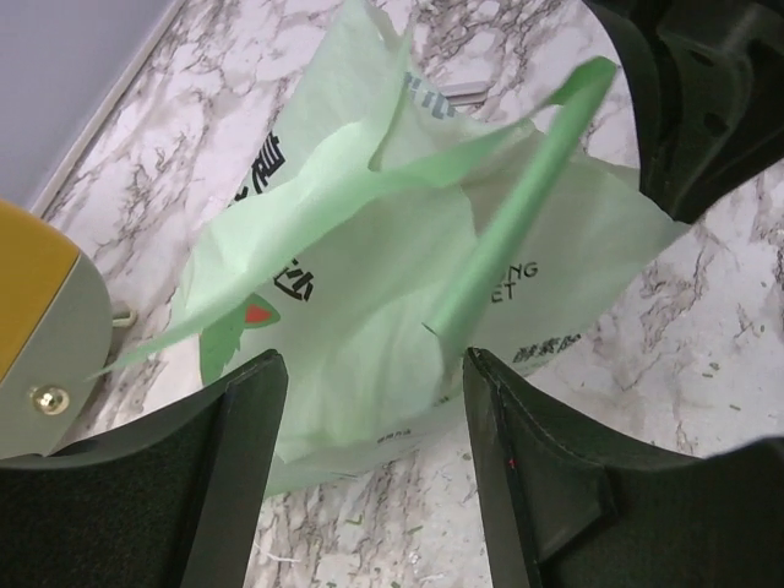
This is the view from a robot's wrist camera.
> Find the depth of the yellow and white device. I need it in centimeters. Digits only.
35.6
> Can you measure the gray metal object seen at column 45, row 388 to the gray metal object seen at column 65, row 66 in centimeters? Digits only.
37.4
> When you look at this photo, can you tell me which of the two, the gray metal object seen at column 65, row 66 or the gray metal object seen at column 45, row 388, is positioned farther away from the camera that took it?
gray metal object seen at column 65, row 66
